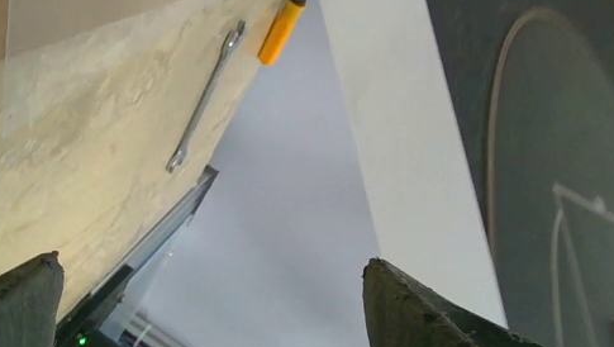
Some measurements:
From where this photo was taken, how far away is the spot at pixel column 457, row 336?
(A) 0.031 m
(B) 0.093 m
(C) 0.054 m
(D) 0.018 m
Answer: (B)
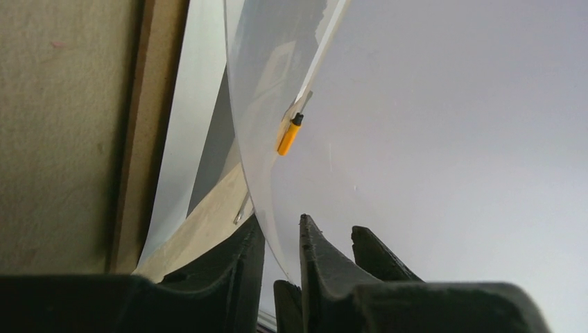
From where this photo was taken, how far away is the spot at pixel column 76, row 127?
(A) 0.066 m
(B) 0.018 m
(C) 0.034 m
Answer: (A)
